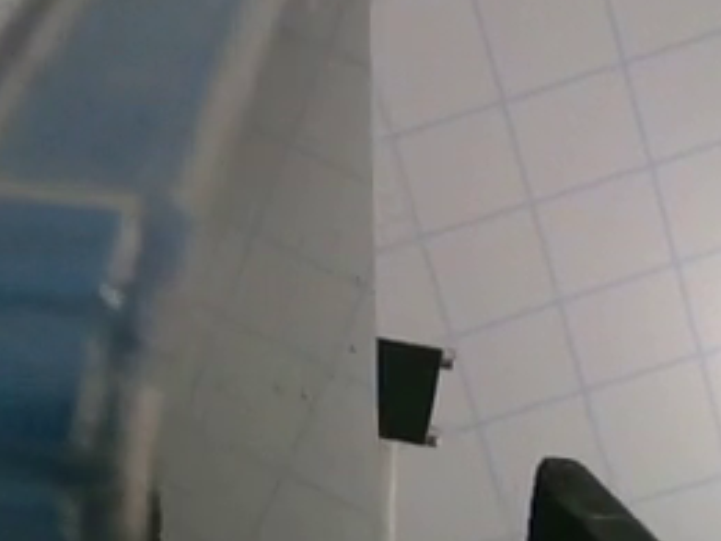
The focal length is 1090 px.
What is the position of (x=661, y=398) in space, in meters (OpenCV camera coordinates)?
(0.193, 0.081, 0.716)

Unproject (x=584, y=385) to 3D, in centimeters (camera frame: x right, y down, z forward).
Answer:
(14.3, 7.2, 71.1)

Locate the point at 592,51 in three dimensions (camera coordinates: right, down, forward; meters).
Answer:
(0.143, -0.136, 0.662)

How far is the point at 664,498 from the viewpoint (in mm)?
732

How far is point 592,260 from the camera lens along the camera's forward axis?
0.693 meters

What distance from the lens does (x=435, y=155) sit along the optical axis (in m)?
0.672

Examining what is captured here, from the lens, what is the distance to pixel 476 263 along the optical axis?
0.689 metres

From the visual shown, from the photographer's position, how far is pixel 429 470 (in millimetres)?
719

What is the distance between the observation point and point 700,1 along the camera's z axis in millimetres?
659

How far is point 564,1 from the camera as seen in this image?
0.654m

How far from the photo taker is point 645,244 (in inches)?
27.24

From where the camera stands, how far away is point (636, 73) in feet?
2.188
